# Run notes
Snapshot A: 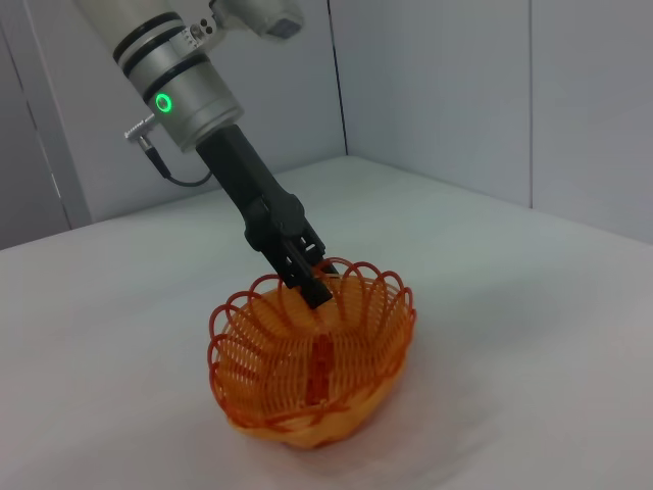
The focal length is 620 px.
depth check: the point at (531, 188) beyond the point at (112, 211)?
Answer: no
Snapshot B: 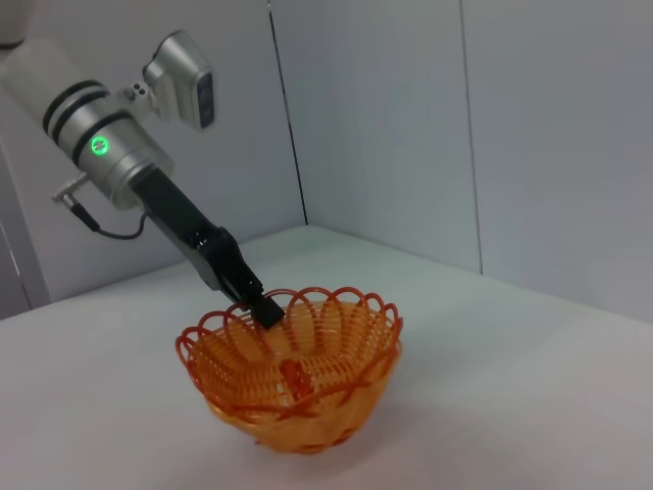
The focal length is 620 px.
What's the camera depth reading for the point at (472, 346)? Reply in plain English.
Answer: I'd say 528 mm.
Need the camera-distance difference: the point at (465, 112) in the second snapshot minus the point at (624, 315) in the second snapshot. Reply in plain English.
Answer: Depth difference is 91 mm.
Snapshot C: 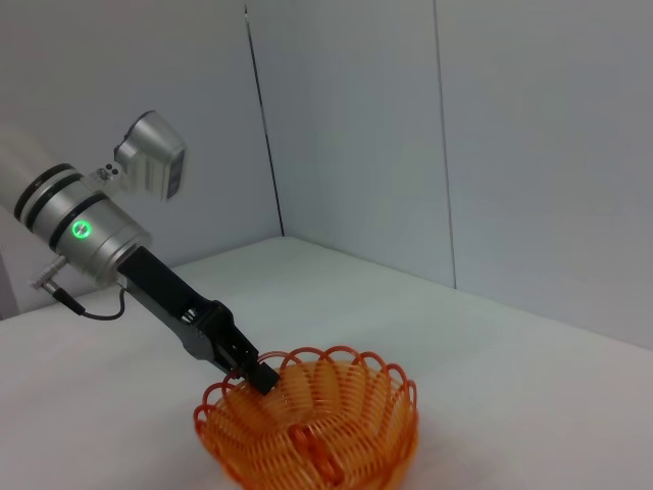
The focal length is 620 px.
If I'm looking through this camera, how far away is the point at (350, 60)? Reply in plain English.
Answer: Its depth is about 734 mm.
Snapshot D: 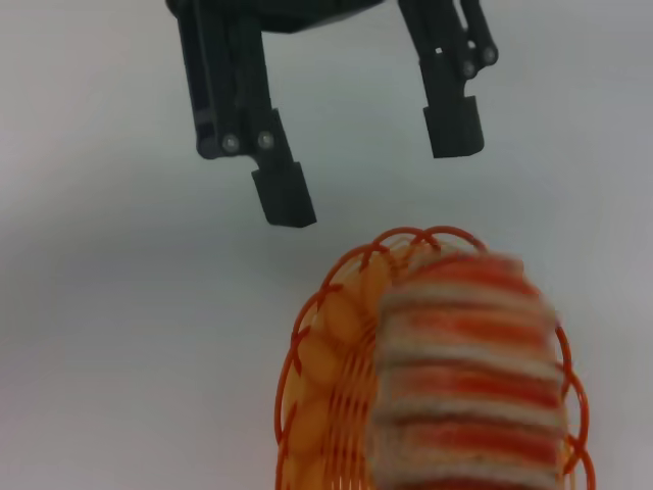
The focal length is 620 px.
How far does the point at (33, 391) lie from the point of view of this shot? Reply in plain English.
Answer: Roughly 271 mm.
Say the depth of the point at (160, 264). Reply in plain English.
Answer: 303 mm from the camera.
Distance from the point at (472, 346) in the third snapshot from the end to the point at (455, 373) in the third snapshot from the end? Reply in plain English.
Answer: My estimate is 47 mm.
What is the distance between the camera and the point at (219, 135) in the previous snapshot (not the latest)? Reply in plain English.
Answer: I'd say 906 mm.
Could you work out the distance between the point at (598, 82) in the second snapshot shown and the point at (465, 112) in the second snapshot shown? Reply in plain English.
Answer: 151 mm
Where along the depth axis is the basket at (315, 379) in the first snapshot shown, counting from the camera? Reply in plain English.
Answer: Roughly 399 mm from the viewpoint.
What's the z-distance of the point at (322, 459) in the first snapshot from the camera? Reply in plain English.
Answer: Around 349 mm.
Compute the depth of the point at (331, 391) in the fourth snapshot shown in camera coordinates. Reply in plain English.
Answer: Around 266 mm.
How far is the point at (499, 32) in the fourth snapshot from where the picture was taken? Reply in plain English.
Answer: It's 404 mm away.
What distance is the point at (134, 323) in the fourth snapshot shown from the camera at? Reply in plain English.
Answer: About 290 mm from the camera.
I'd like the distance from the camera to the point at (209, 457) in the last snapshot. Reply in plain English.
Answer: It's roughly 275 mm from the lens.
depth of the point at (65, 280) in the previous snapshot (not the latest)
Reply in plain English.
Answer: Roughly 844 mm.
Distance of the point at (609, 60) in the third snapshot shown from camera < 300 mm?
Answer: no
